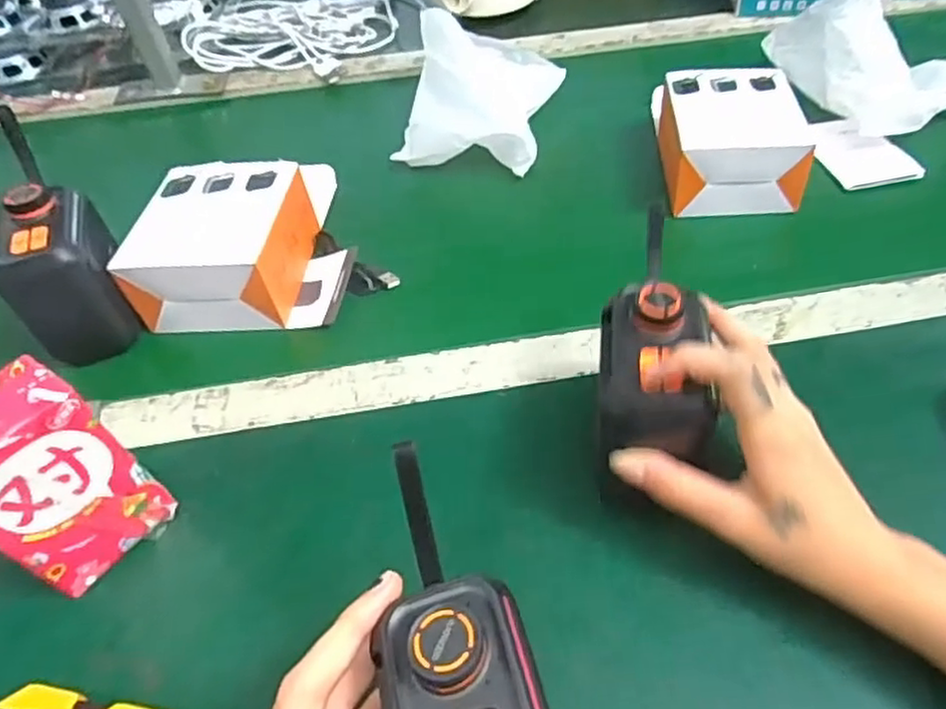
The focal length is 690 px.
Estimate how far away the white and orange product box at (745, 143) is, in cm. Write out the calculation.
Edges: (657, 142), (815, 143)
True size ≈ 12.7 cm
Size in pixels = √((815 − 657)² + (143 − 142)²) = 158 px
Depth = focal length × true size ÷ size in pixels = 690 × 12.7 ÷ 158 = 55.5 cm
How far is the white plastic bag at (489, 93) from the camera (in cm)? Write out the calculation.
Edges: (442, 8), (409, 166)
True size ≈ 14.5 cm
Size in pixels = √((442 − 409)² + (166 − 8)²) = 161 px
Depth = focal length × true size ÷ size in pixels = 690 × 14.5 ÷ 161 = 62.1 cm
